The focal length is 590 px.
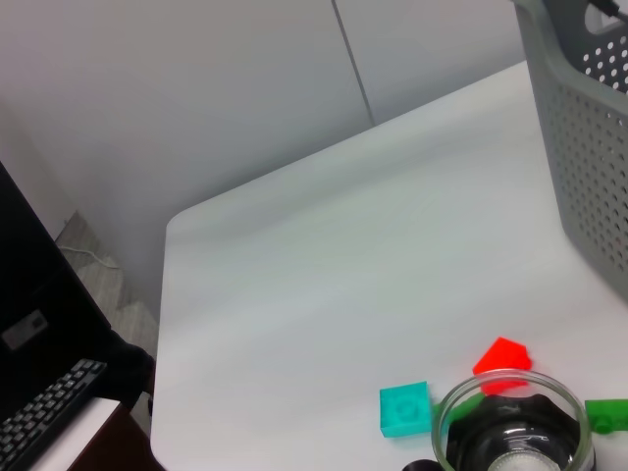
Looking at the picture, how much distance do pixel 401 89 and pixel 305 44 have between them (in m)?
0.141

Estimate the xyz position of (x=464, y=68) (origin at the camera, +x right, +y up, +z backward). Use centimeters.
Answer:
(18.8, 22.1, -78.0)

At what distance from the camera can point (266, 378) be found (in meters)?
0.455

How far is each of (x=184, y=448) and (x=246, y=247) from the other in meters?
0.245

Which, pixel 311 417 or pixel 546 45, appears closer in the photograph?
pixel 546 45

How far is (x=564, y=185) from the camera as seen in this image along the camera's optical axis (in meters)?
0.404

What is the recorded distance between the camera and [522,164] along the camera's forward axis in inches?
22.11

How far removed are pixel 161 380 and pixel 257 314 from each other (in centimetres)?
9.6

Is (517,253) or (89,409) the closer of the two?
(517,253)

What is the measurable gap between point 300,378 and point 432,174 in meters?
0.272

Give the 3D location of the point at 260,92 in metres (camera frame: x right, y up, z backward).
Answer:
(-0.074, 0.180, -0.737)

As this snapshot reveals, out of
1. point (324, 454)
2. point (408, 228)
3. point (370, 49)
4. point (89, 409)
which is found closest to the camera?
point (324, 454)

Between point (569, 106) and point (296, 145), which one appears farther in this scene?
point (296, 145)

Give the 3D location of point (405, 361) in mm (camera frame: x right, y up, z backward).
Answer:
(60, -87, -416)

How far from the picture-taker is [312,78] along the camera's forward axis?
0.744m

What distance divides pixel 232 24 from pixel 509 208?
38.9 centimetres

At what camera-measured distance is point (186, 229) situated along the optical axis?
2.345 ft

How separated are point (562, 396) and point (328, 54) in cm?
53.9

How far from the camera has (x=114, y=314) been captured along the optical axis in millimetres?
2065

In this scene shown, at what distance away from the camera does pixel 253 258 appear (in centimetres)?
60.3

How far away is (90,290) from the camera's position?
89.66 inches

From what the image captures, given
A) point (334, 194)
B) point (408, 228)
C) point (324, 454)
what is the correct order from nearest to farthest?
point (324, 454)
point (408, 228)
point (334, 194)

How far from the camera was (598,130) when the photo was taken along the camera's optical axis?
0.323m
